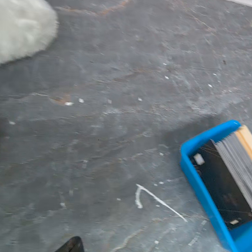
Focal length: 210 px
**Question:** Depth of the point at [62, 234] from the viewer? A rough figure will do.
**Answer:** Maybe 23 cm.

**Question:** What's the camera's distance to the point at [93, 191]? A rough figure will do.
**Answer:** Looks like 25 cm.

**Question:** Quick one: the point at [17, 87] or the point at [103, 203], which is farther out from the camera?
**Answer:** My answer is the point at [17, 87].

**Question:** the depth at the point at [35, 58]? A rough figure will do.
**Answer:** Maybe 32 cm.

